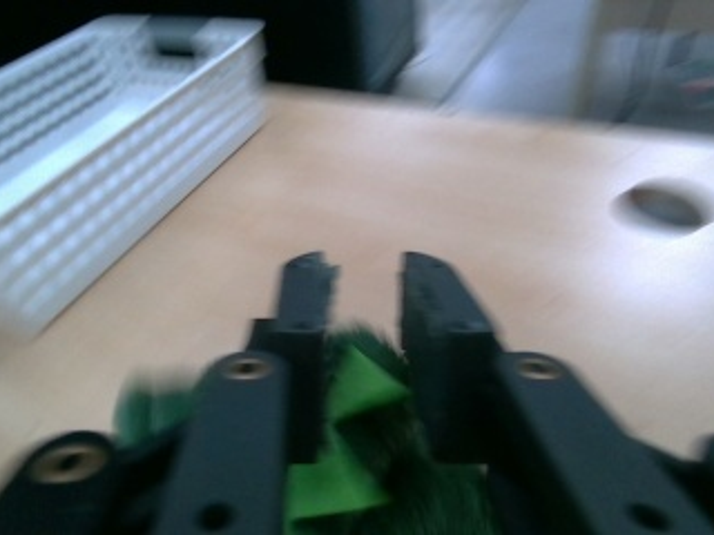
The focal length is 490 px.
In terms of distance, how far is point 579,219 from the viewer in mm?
327

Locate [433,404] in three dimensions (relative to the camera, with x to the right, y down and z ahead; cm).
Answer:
(1.2, 2.2, 7.8)

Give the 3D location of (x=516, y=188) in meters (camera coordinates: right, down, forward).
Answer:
(0.115, -0.057, 0.358)

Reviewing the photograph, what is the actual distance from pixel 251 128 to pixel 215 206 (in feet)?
0.355

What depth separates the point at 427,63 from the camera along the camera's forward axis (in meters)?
1.736

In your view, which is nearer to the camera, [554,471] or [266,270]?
[554,471]

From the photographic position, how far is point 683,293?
27.4cm

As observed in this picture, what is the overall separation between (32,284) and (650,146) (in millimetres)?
443

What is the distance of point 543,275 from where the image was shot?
0.969 feet

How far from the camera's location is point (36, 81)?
45.1 centimetres

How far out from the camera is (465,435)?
7.8 cm

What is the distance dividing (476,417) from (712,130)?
61.93 inches

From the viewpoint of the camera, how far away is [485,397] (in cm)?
7.5

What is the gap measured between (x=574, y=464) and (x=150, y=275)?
1.083 ft

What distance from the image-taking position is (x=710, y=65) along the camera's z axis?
1550 mm

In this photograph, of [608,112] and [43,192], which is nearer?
[43,192]

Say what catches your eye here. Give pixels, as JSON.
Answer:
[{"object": "basket", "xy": [43, 168]}]

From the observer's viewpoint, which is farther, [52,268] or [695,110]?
[695,110]
